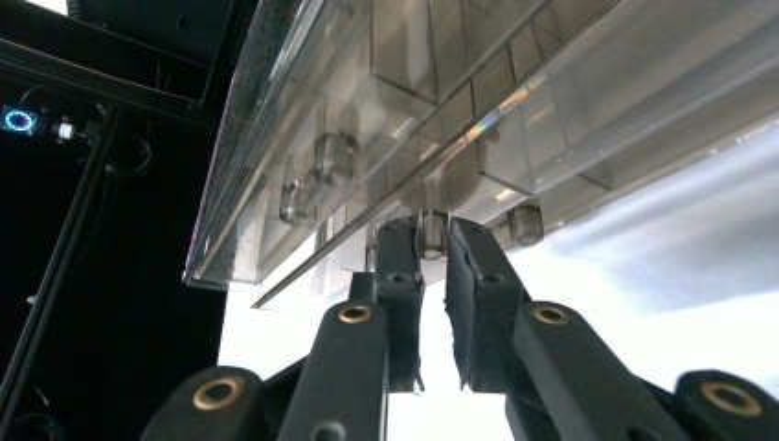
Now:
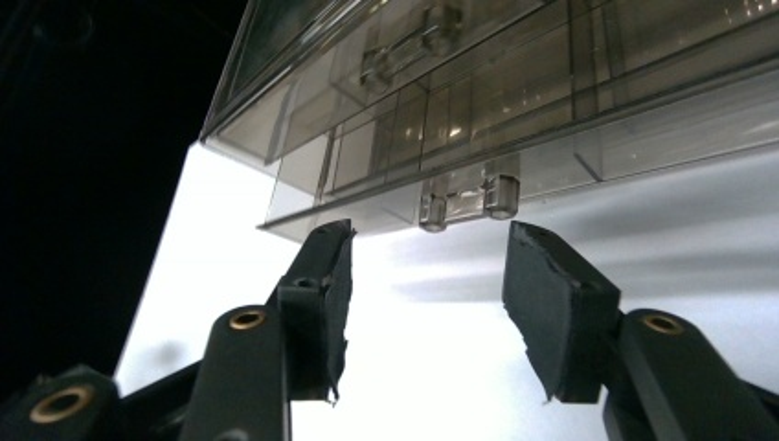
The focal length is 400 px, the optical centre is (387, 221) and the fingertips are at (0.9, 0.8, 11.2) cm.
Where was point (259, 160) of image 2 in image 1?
[248, 284]
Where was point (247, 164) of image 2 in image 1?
[237, 290]
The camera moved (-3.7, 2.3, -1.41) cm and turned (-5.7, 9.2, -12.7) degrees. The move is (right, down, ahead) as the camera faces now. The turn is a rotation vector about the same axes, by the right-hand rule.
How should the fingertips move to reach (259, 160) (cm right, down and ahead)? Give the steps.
Same point in image 1: (248, 284)
Lens distortion: small
Corrected for the turn = (248, 284) rotated by (5.7, -9.2, 12.7) degrees = (166, 206)
Parallax in x = 166 - 259 = -93 px
Pixels from centre = 166 - 387 = -221 px
Depth = (focal length * move right - pixels from centre * move ahead) / parallax = (400 * (-3.7) - (-221) * (-1.41)) / (-93) = (-1480 - 311.61) / (-93) = -1791.61 / (-93) = 19.3 cm
Right of the camera = (x - centre x) * depth / focal length = (259 - 387) * 19.3 / 400 = -6.2 cm
Down from the camera = (y - centre y) * depth / focal length = (160 - 221) * 19.3 / 400 = -2.9 cm
From the fingertips = (right, down, depth) - fingertips = (-6.2, -2.9, 19.3) - (0.9, 0.8, 11.2) = (-7.1, -3.7, 8.1) cm
Between the fingers? no
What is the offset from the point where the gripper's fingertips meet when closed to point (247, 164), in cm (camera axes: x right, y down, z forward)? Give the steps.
Same point in image 1: (237, 290)
Lens distortion: small
Corrected for the turn = (237, 290) rotated by (5.7, -9.2, 12.7) degrees = (152, 209)
Parallax in x = 152 - 247 = -95 px
Pixels from centre = 152 - 387 = -235 px
Depth = (focal length * move right - pixels from centre * move ahead) / parallax = (400 * (-3.7) - (-235) * (-1.41)) / (-95) = (-1480 - 331.35) / (-95) = -1811.35 / (-95) = 19.1 cm
Right of the camera = (x - centre x) * depth / focal length = (247 - 387) * 19.1 / 400 = -6.7 cm
Down from the camera = (y - centre y) * depth / focal length = (164 - 221) * 19.1 / 400 = -2.7 cm
From the fingertips = (right, down, depth) - fingertips = (-6.7, -2.7, 19.1) - (0.9, 0.8, 11.2) = (-7.6, -3.5, 7.9) cm
Between the fingers? no
